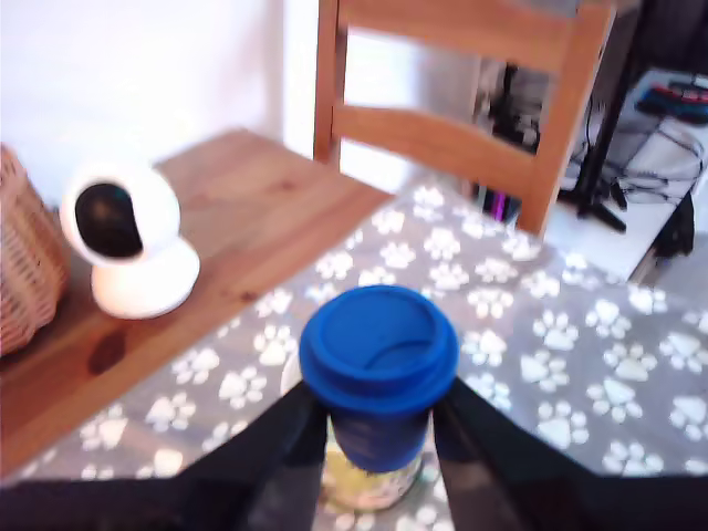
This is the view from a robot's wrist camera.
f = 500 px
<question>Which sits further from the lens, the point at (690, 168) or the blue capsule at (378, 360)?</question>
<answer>The more distant is the point at (690, 168).</answer>
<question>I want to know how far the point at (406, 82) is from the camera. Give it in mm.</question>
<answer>That's 857 mm.</answer>
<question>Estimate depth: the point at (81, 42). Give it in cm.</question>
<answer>48 cm.</answer>
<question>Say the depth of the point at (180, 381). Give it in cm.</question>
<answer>The camera is 34 cm from the point at (180, 381).</answer>
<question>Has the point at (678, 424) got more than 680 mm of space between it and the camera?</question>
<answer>no</answer>
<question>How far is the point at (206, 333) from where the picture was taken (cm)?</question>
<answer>Its depth is about 37 cm.</answer>
